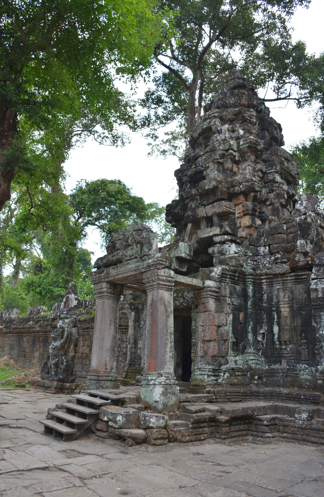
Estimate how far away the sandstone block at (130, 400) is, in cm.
591.8
